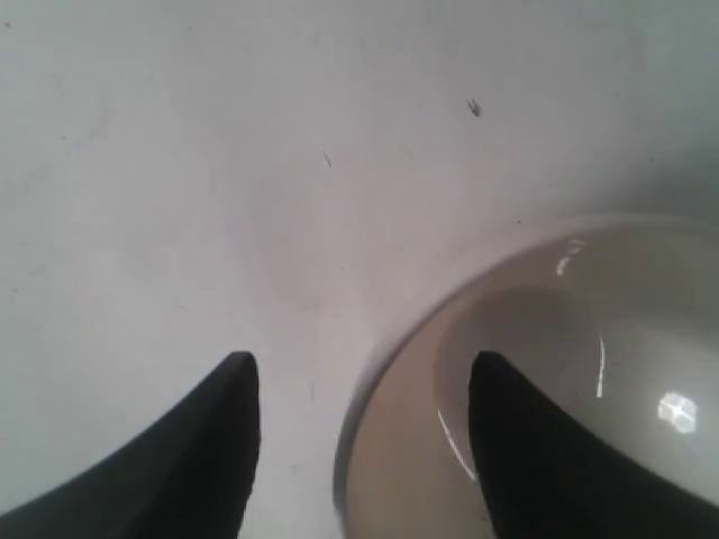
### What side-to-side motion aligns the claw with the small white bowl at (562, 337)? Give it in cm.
right by 5.7

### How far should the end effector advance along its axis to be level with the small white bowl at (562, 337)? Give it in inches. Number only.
1.6

